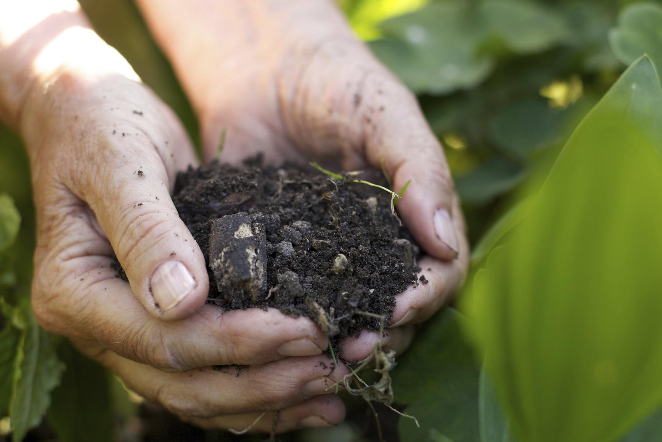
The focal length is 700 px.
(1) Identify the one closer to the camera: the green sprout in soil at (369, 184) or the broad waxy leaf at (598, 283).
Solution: the broad waxy leaf
